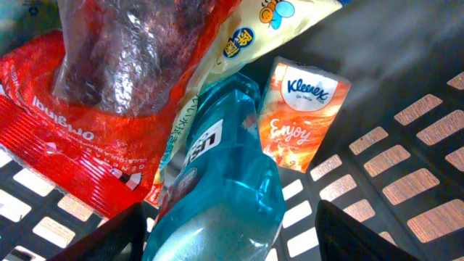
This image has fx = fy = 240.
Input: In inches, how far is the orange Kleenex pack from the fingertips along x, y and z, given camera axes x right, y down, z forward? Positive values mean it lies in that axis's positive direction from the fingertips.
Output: [1.9, -2.3, 2.2]
